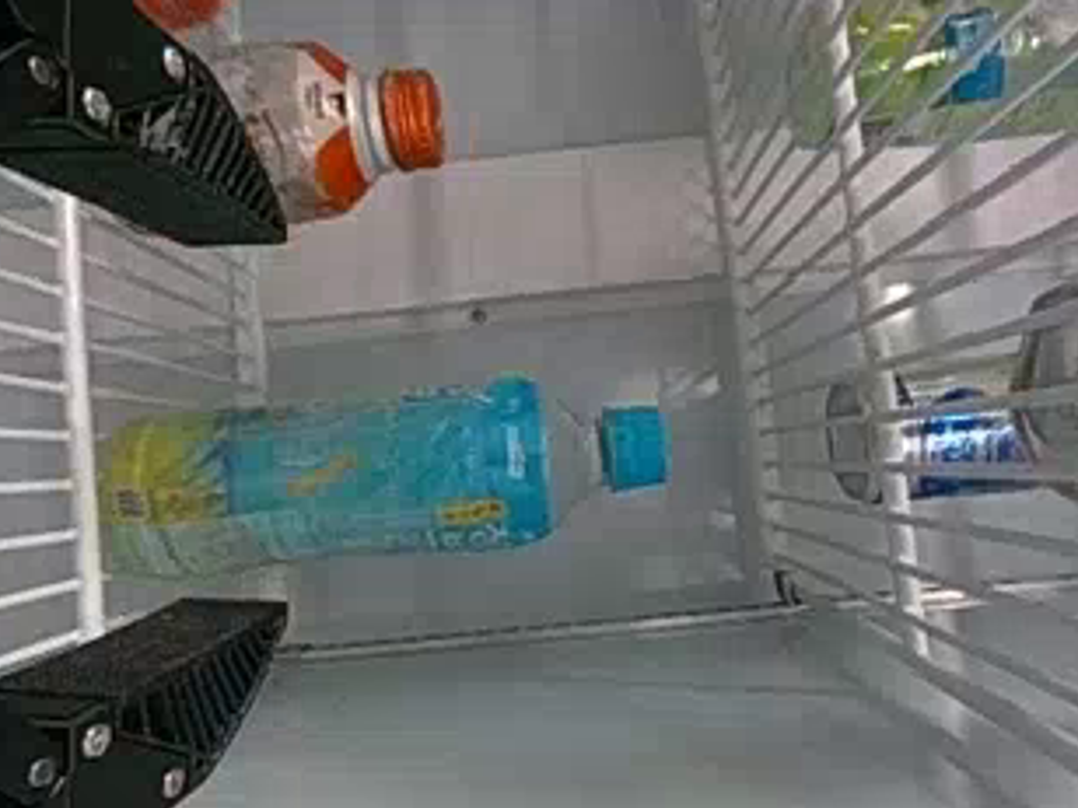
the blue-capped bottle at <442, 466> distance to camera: 26.0 cm
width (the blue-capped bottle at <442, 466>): 5.4 cm
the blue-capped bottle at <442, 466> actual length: 20.3 cm
